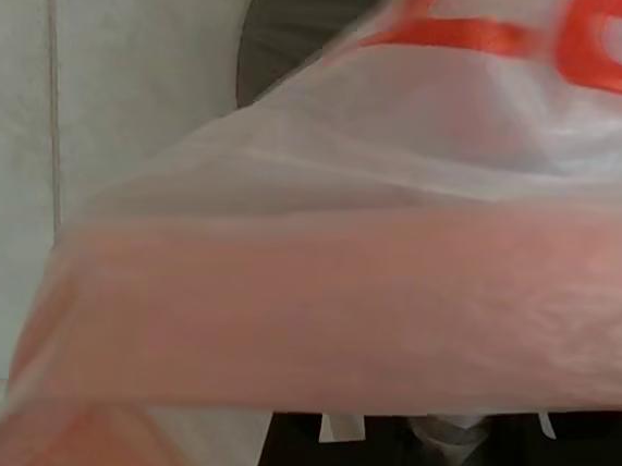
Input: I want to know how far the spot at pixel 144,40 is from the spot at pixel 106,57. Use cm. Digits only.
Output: 1.8
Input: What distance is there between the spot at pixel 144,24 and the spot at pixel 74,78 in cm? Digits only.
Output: 3.9
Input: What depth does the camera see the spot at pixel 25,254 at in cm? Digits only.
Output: 34.3
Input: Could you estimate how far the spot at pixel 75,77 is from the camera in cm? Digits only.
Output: 32.5
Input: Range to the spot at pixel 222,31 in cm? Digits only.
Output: 33.6
